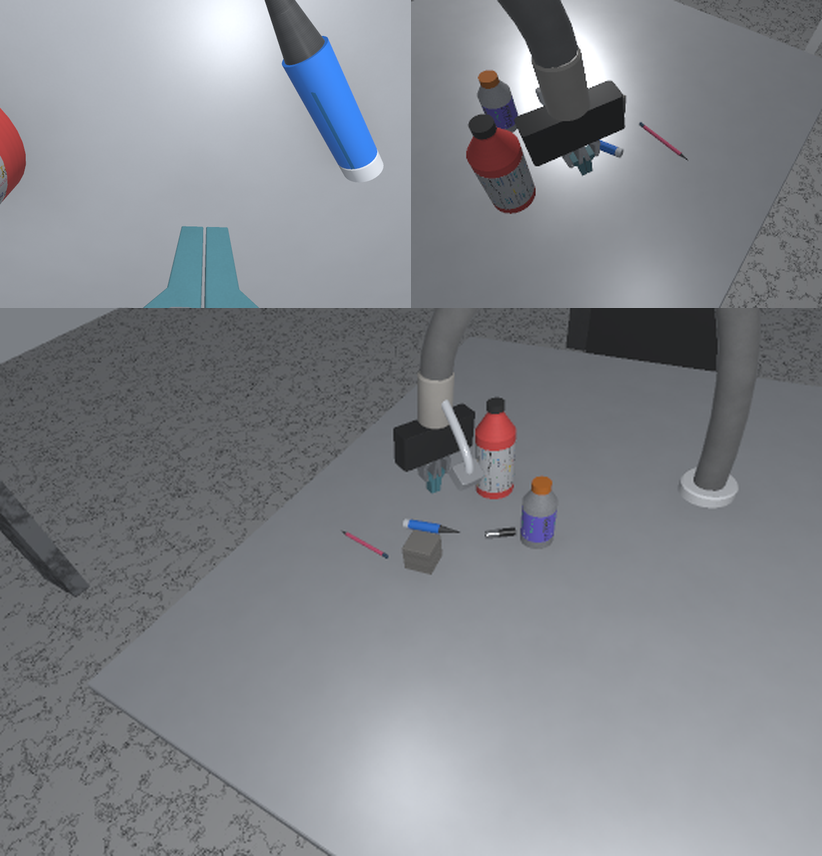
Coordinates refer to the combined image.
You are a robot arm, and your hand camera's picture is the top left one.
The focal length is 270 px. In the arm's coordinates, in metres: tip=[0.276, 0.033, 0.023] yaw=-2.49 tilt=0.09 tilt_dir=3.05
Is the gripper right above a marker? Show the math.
Marker: at (324, 91)
Where the gripper would land: (201, 189)
Error right in the picture ~ 0.042 m
Error up in the picture ~ 0.058 m
Picture right, in the arm's axes = (cos(yaw), sin(yaw)) = (cos(-2.49), sin(-2.49)) = (-0.795, -0.606)
Picture up, in the arm's axes = (-sin(yaw), cos(yaw)) = (0.606, -0.795)
Move = error right * picture right + error up * picture up = 0.042 * (-0.795, -0.606) + 0.058 * (0.606, -0.795) = (0.002, -0.072) m
Target = tip + move = (0.276, 0.033) + (0.002, -0.072) = (0.278, -0.039) m
Distance to move = sqrt(0.002**2 + (-0.072)**2) = 0.072 m
Lined up (within 0.02 m)? 0.072 >= 0.02, so no
